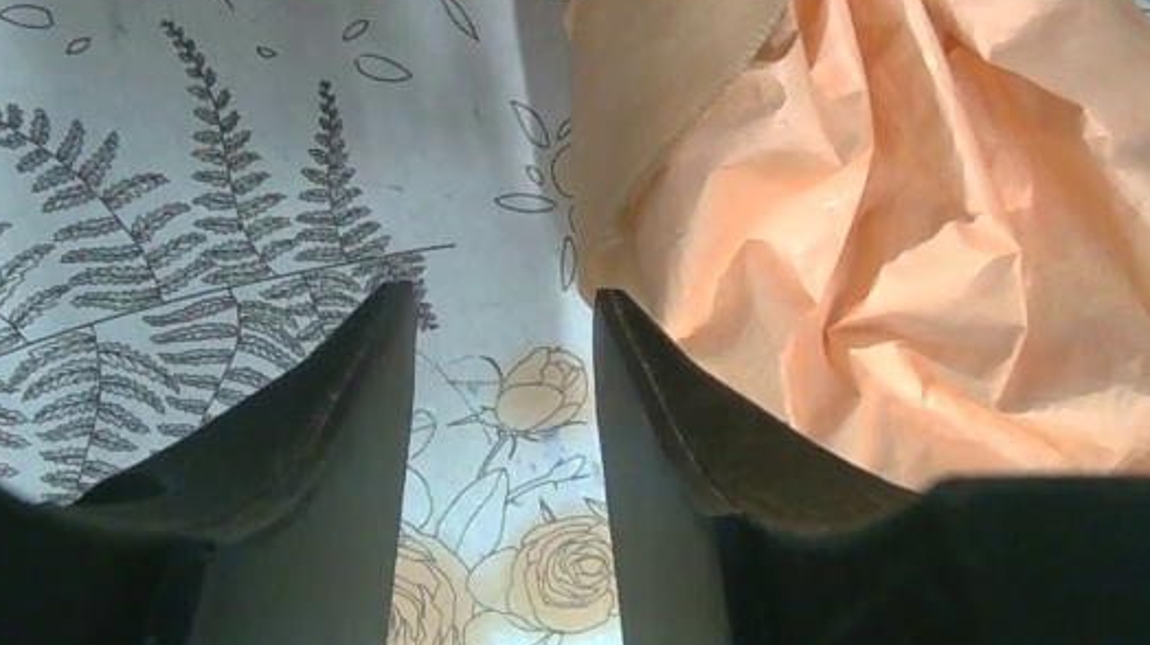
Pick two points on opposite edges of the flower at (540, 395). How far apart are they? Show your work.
True span ≈ 1.7 cm
Opposite edges: (540, 347), (540, 431)
Span in pixels = 431 − 347 = 84 px
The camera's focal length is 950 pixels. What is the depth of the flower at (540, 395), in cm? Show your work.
Distance from the camera = focal length × true span ÷ span in pixels = 950 × 1.7 ÷ 84 = 19.2 cm
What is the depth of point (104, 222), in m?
0.16
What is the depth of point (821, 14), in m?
0.13
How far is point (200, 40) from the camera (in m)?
0.16
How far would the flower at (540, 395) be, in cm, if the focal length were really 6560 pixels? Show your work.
Distance from the camera = focal length × true span ÷ span in pixels = 6560 × 1.7 ÷ 84 = 132.8 cm
